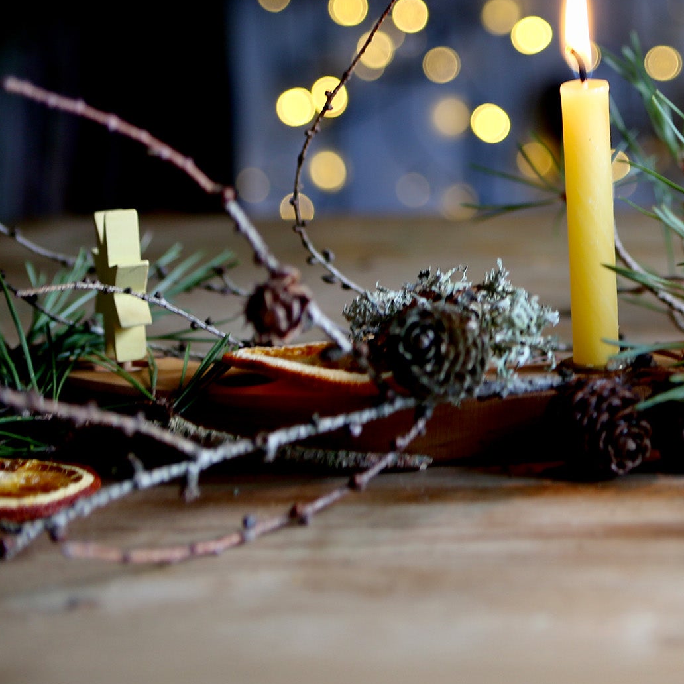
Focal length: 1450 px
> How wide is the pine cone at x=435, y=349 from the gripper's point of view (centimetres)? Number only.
2.5
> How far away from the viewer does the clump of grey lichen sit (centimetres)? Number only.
36.8
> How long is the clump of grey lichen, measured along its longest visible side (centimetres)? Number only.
5.1
